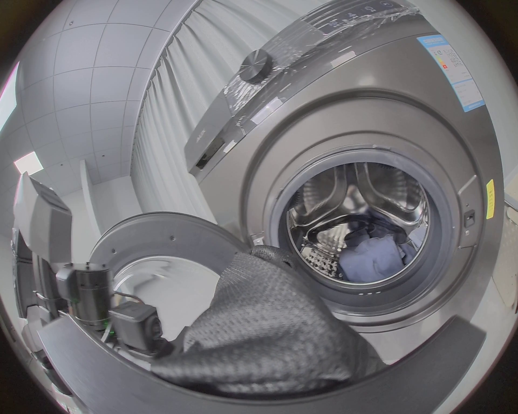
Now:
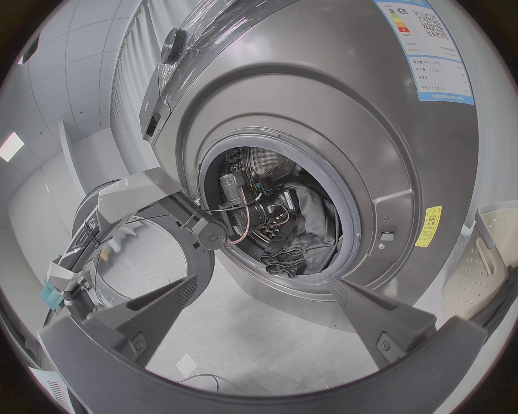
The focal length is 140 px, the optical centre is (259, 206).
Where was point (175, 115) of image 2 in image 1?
[251, 138]
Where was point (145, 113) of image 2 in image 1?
[198, 143]
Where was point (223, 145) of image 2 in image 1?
[322, 164]
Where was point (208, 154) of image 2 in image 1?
[299, 177]
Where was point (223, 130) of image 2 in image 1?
[320, 149]
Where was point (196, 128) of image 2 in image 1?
[279, 151]
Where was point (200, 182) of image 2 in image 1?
[274, 213]
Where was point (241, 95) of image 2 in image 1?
[346, 114]
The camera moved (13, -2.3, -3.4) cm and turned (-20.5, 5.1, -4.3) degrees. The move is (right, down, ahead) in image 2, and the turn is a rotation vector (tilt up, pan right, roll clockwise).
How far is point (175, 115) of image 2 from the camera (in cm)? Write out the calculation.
In image 1: (251, 138)
Lens distortion: too large to triangulate
Estimated depth ~ 19.7 cm
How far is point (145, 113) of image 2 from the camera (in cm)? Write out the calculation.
In image 1: (198, 143)
Lens distortion: too large to triangulate
Estimated depth ~ 24.4 cm
